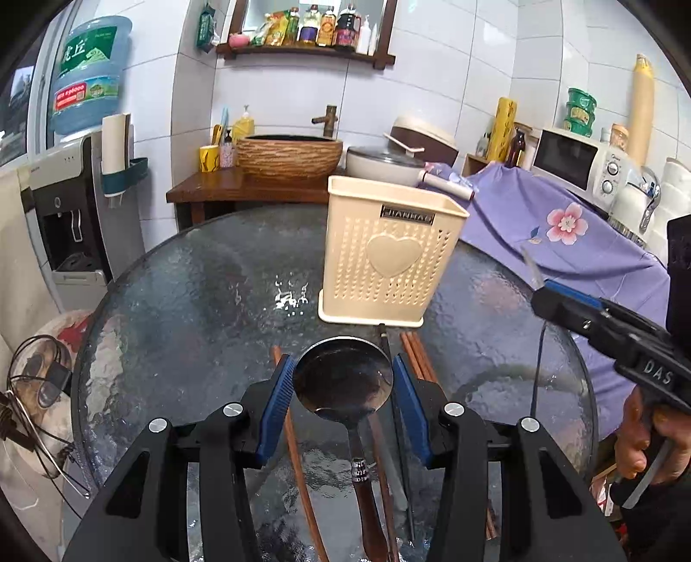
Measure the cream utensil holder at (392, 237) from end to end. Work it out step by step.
Physical span ≈ 16.6 cm
Edges: (388, 324), (399, 185)
Span in pixels = √((399 − 388)² + (324 − 185)²) = 139 px
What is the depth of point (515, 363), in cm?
29.2
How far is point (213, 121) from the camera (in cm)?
90.2
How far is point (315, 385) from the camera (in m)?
0.116
